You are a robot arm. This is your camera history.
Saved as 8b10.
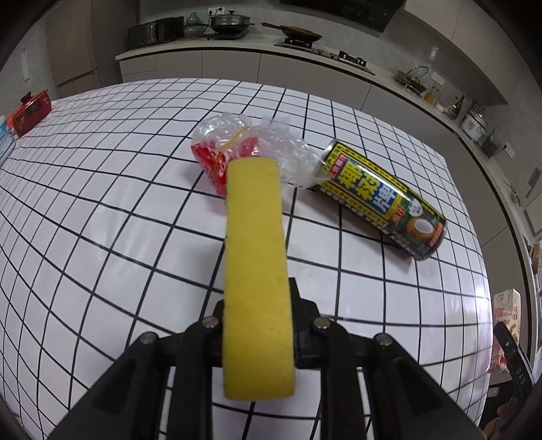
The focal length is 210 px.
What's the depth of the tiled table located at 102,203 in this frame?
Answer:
Approximately 154mm
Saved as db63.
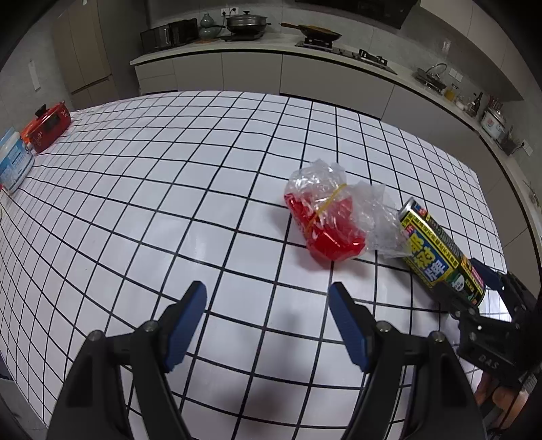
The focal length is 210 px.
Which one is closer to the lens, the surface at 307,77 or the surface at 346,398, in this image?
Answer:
The surface at 346,398
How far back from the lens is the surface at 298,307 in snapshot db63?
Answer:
Approximately 155mm
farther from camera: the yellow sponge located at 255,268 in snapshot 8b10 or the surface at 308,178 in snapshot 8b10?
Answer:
The surface at 308,178 in snapshot 8b10
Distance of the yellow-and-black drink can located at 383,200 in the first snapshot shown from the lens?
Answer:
Approximately 143mm
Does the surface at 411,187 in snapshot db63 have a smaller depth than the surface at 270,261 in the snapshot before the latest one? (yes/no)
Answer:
No
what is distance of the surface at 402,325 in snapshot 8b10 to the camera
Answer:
Approximately 132mm
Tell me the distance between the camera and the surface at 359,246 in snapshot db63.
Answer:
Approximately 147mm
